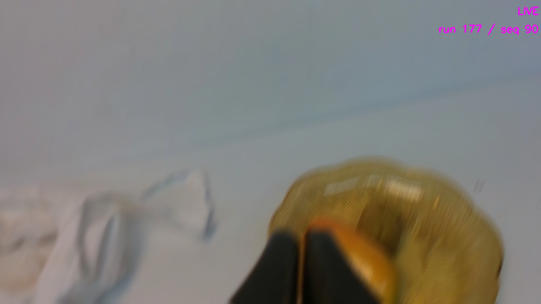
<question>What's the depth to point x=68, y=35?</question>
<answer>0.572m.</answer>
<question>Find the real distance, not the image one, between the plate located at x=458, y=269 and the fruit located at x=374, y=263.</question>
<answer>It comes to 0.112m.</answer>
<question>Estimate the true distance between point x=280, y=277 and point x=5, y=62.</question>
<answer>Approximately 0.576m.</answer>
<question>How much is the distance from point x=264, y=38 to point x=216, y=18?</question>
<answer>That's roughly 0.073m.</answer>
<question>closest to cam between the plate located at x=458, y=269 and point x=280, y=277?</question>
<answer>Should be point x=280, y=277.</answer>
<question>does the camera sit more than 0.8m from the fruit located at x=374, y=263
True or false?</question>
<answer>False</answer>
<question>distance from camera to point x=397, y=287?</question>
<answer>The depth is 0.503m.</answer>
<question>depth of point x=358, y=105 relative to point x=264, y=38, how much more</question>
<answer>I'd say 0.135m.</answer>
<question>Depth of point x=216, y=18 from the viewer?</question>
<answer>About 0.613m.</answer>
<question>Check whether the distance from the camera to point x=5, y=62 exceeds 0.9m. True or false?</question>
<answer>False</answer>
